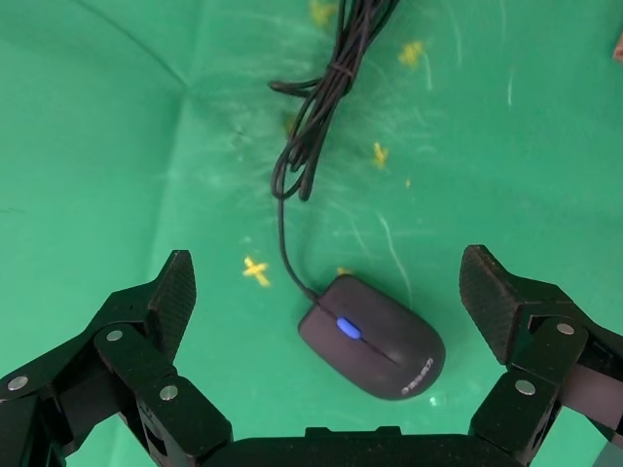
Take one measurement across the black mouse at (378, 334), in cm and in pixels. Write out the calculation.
True size ~ 6.1 cm
Edge pixels: (348, 380), (399, 304)
Apparent size = sqrt((399 - 348)**2 + (380 - 304)**2) = 92 px
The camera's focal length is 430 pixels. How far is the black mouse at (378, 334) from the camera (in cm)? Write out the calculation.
Depth = focal length * true size / apparent size = 430 * 6.1 / 92 = 28.5 cm
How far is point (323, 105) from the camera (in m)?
0.221
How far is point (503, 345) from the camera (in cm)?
11.9
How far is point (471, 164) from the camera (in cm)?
26.7
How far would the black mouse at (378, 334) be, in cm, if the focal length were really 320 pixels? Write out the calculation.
Depth = focal length * true size / apparent size = 320 * 6.1 / 92 = 21.2 cm
